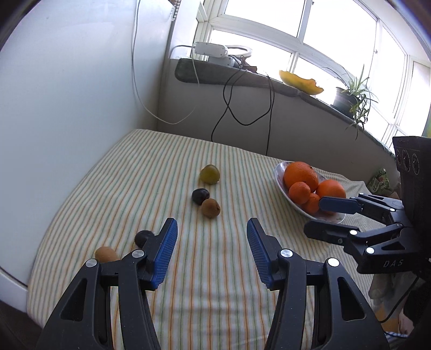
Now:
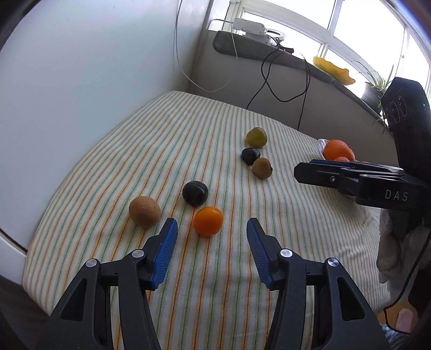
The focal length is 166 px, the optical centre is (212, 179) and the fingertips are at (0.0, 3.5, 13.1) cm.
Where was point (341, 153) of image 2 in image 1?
[300, 176]
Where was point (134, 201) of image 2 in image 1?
[97, 251]
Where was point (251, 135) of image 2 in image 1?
[203, 173]
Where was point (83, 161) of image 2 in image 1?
[59, 214]
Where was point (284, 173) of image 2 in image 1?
[236, 207]
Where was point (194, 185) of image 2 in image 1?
[142, 234]
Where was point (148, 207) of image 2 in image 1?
[107, 256]
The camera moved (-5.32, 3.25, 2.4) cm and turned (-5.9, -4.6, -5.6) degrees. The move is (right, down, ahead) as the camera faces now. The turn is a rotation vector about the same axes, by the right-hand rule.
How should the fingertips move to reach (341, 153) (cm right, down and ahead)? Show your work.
In image 1: (300, 176)
Lens distortion: too large to triangulate
Estimated depth ≈ 23.3 cm
Right of the camera ≈ 23.5 cm
Down from the camera ≈ -4.9 cm
Offset = (right, down, depth) - fingertips = (23.5, -4.9, 23.3) - (0.0, 3.5, 13.1) = (23.5, -8.4, 10.2) cm
Between the fingers? no
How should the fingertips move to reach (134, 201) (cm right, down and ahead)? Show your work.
In image 1: (97, 251)
Lens distortion: too large to triangulate
Estimated depth ≈ 12.4 cm
Right of the camera ≈ -6.3 cm
Down from the camera ≈ 1.8 cm
Offset = (right, down, depth) - fingertips = (-6.3, 1.8, 12.4) - (0.0, 3.5, 13.1) = (-6.3, -1.7, -0.7) cm
Between the fingers? no
